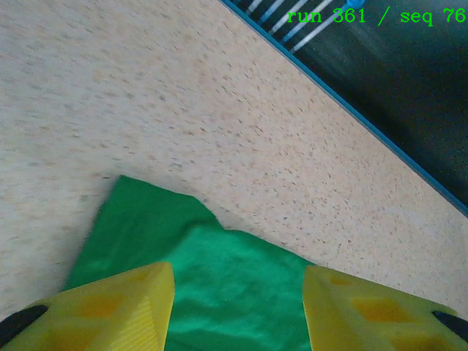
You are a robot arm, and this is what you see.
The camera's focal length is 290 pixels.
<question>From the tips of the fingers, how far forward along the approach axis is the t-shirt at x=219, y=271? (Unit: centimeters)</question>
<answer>approx. 10.0 cm</answer>
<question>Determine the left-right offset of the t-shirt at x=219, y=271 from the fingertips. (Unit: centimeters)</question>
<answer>left: 1.5 cm</answer>
